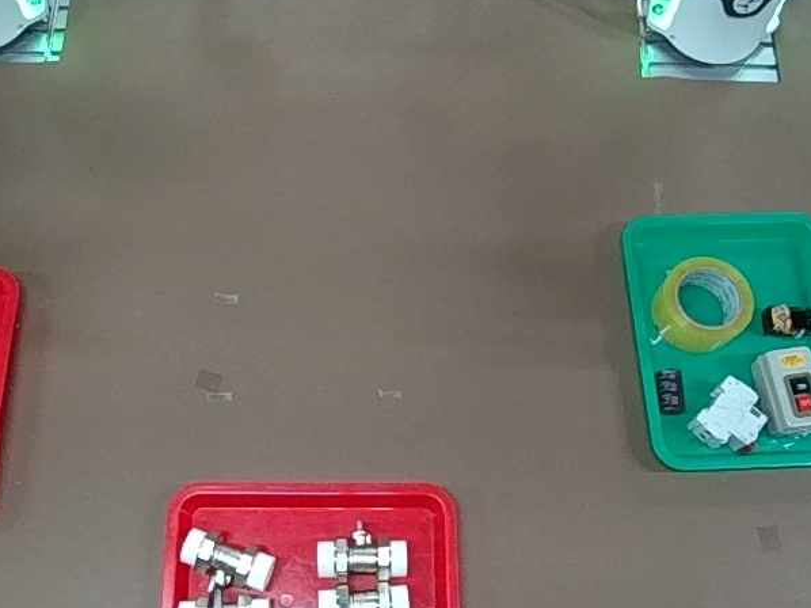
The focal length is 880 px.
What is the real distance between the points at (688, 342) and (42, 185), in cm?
87.2
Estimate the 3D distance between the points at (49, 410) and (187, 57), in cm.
54.3
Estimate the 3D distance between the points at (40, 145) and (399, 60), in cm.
51.7
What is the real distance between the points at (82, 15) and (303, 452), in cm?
72.9
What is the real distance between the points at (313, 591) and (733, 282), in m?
0.636
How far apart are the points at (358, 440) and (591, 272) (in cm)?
38.1
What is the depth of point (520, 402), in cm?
110.3
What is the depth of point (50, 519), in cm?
105.5
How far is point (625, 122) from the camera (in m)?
1.233
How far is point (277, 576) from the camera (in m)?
1.026
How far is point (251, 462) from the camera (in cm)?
107.9
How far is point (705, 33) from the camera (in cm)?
121.8
